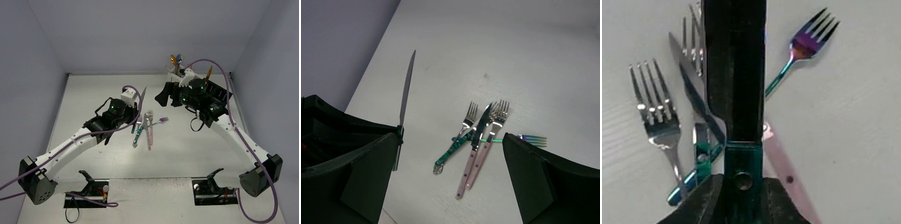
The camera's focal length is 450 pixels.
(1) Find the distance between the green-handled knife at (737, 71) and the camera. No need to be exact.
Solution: 124 mm
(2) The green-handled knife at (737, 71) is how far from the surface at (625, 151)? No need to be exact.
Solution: 238 mm
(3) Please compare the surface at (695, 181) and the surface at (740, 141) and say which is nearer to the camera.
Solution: the surface at (740, 141)
